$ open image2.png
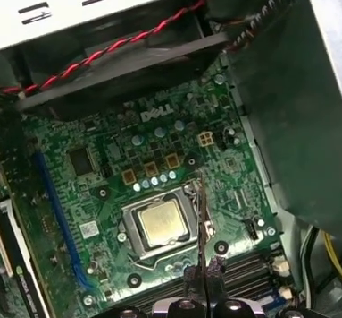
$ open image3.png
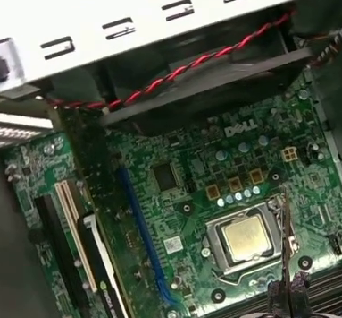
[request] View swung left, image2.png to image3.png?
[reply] yes
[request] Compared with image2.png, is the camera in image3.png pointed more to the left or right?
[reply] left
